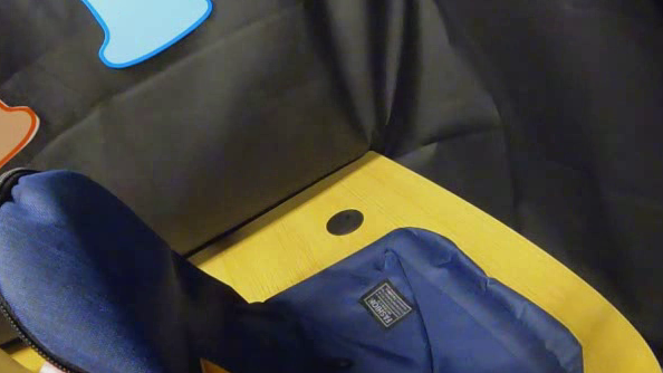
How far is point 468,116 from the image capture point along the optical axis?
0.60 meters

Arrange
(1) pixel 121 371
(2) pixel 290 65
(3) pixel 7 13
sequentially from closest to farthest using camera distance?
(1) pixel 121 371
(3) pixel 7 13
(2) pixel 290 65

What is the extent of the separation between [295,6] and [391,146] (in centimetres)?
31.4

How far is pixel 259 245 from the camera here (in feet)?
1.75

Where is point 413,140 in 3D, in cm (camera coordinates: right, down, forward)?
(15.4, -9.3, 63.6)

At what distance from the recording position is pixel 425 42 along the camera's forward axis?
21.66 inches

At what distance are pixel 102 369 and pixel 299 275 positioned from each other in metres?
0.39

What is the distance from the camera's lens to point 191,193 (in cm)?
48.0

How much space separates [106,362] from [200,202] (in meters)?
0.44

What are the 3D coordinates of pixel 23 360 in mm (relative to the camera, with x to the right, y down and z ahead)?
(-530, 374, 394)

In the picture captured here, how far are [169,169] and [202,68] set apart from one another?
0.540 ft

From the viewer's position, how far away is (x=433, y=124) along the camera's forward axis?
0.62 meters

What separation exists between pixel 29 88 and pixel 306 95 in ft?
1.26

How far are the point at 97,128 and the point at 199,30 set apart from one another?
0.663ft

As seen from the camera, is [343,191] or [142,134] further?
[343,191]

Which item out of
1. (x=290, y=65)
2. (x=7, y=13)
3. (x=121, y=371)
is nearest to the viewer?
(x=121, y=371)

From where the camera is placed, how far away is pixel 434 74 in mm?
573

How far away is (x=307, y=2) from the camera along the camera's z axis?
0.47 meters

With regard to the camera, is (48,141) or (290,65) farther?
(290,65)

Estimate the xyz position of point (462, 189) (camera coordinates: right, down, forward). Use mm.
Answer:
(233, 1, 594)

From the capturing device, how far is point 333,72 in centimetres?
52.6

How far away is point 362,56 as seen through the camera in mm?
535

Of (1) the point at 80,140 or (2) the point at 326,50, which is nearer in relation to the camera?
(1) the point at 80,140
